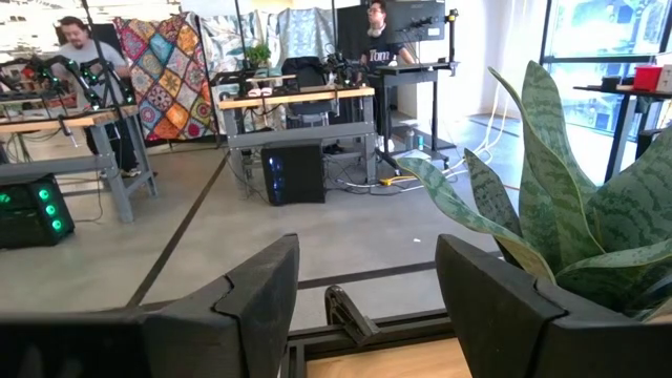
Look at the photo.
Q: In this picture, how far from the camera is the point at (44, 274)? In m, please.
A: approx. 2.206 m
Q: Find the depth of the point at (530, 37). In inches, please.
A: approx. 168.0 in
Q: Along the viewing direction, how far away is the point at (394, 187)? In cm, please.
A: approx. 309.9 cm
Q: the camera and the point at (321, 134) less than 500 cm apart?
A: yep
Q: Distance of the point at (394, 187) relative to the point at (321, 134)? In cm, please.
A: approx. 81.7 cm
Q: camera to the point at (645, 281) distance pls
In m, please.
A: approx. 0.165 m
